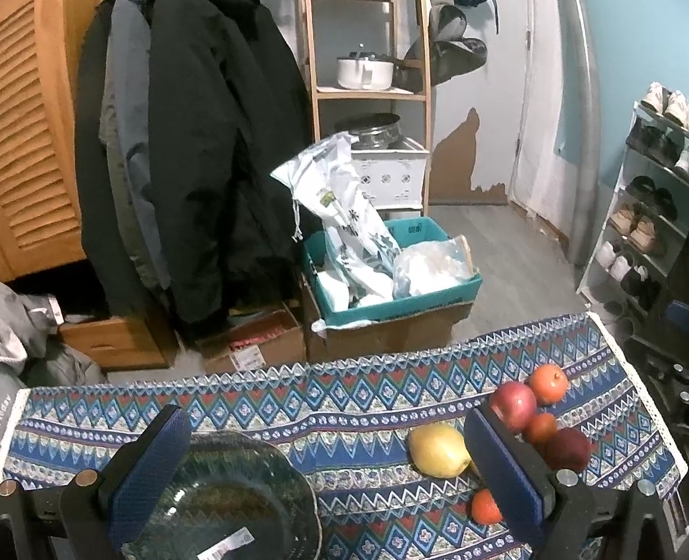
- closer: the patterned tablecloth at (355, 406) or point (461, 126): the patterned tablecloth at (355, 406)
- point (542, 535) camera depth: 4.9 centimetres
- point (377, 510) distance to camera: 30.6 centimetres
- extra camera distance point (450, 215) compared to point (423, 523): 144.5 centimetres
- point (233, 551) camera range: 26.5 centimetres
- true distance point (233, 551) to the patterned tablecloth at (355, 406): 24.9 centimetres
- point (241, 552) depth (from camera): 26.5 centimetres
